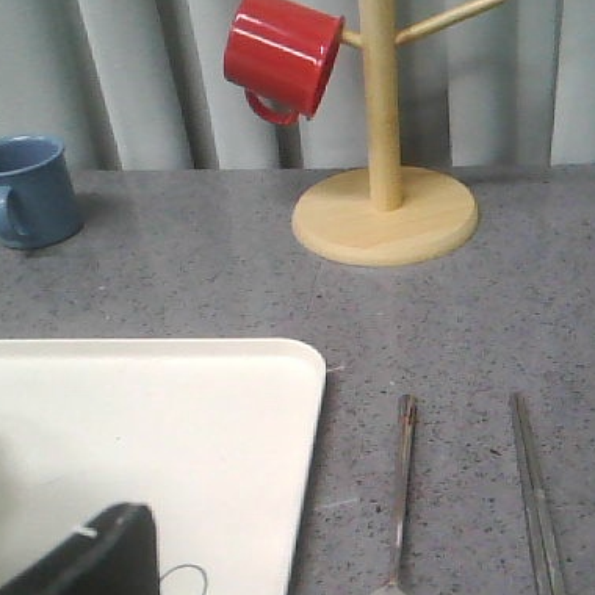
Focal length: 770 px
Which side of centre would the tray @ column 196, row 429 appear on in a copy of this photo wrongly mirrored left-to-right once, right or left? right
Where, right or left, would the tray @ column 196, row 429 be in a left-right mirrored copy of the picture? right
